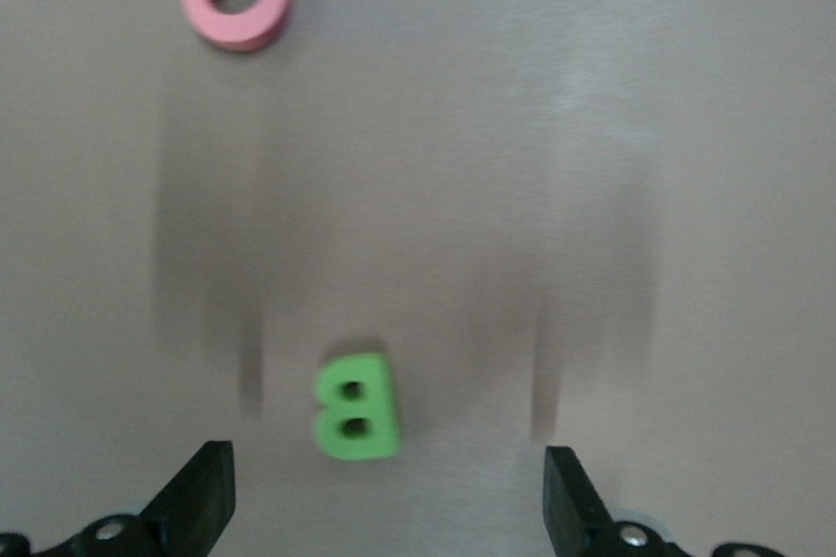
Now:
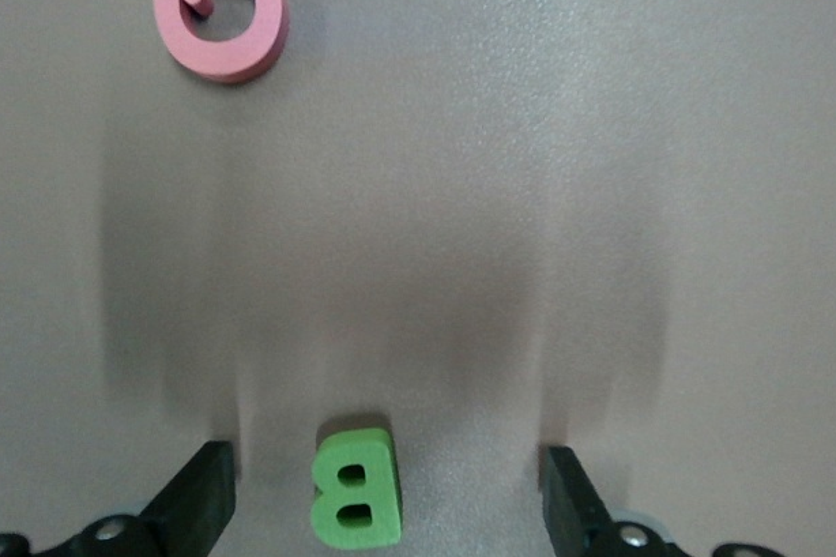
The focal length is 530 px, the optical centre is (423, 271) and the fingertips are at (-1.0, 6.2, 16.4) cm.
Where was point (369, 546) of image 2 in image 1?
[369, 458]
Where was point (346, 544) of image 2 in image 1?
[346, 454]
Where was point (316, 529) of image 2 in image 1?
[318, 440]
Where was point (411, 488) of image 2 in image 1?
[409, 409]
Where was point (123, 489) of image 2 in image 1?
[154, 427]
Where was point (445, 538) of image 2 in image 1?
[441, 457]
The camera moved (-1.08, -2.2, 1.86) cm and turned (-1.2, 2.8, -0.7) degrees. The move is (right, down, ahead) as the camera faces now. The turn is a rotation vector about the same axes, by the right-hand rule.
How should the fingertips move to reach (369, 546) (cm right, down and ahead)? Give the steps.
Same point in image 1: (369, 458)
Lens distortion: small
With the camera's turn undone = (369, 458) rotated by (1.2, -2.8, 0.7) degrees = (341, 446)
Parallax in y = 446 - 546 = -100 px
Pixels from centre = 446 - 271 = 175 px
Depth = (focal length * move down - pixels from centre * move ahead) / parallax = (530 * (-2.2) - 175 * 1.86) / (-100) = (-1166 - 325.5) / (-100) = -1491.5 / (-100) = 14.9 cm
Right of the camera = (x - centre x) * depth / focal length = (369 - 423) * 14.9 / 530 = -1.5 cm
Down from the camera = (y - centre y) * depth / focal length = (546 - 271) * 14.9 / 530 = 7.7 cm
From the fingertips = (right, down, depth) - fingertips = (-1.5, 7.7, 14.9) - (-1.0, 6.2, 16.4) = (-0.5, 1.5, -1.5) cm
Between the fingers? maybe
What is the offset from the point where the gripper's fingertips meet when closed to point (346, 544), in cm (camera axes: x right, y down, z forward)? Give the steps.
Same point in image 1: (346, 454)
Lens distortion: small
With the camera's turn undone = (346, 454) rotated by (1.2, -2.8, 0.7) degrees = (318, 442)
Parallax in y = 442 - 544 = -102 px
Pixels from centre = 442 - 271 = 171 px
Depth = (focal length * move down - pixels from centre * move ahead) / parallax = (530 * (-2.2) - 171 * 1.86) / (-102) = (-1166 - 318.06) / (-102) = -1484.06 / (-102) = 14.5 cm
Right of the camera = (x - centre x) * depth / focal length = (346 - 423) * 14.5 / 530 = -2.1 cm
Down from the camera = (y - centre y) * depth / focal length = (544 - 271) * 14.5 / 530 = 7.5 cm
From the fingertips = (right, down, depth) - fingertips = (-2.1, 7.5, 14.5) - (-1.0, 6.2, 16.4) = (-1.1, 1.3, -1.9) cm
Between the fingers? maybe
